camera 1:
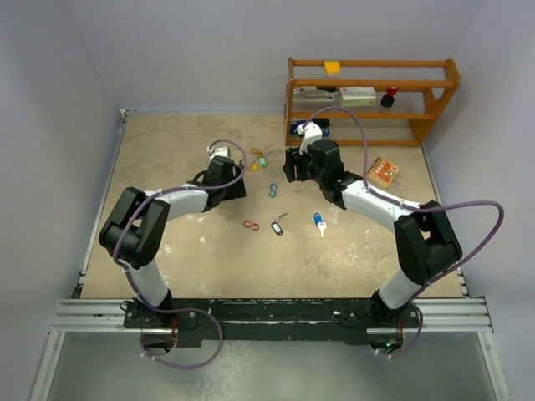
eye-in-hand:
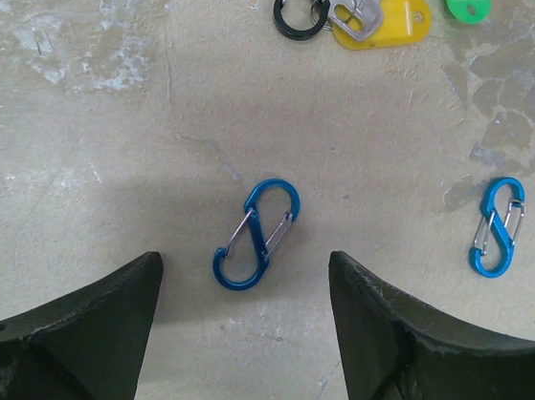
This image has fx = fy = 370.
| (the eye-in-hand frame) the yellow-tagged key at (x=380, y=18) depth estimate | 16.0 centimetres |
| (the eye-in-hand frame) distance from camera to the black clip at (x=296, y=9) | 15.7 centimetres |
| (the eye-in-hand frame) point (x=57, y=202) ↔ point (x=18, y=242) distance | 2.1 centimetres |
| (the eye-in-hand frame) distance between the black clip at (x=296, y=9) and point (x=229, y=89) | 4.5 centimetres |
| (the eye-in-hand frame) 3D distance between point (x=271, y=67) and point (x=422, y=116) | 7.6 centimetres |
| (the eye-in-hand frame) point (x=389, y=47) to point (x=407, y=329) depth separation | 9.6 centimetres |
